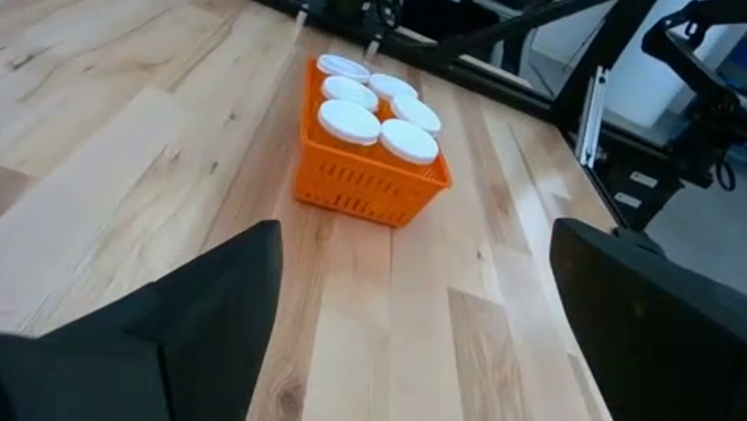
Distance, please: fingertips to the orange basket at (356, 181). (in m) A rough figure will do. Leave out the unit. 0.25
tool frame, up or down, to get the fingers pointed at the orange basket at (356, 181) down
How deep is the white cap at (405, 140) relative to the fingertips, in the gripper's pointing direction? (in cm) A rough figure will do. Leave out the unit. 25
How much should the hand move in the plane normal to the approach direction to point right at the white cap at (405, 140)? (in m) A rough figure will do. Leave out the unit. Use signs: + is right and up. 0.01, -0.06
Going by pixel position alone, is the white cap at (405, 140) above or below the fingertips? above
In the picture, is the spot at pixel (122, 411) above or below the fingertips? below
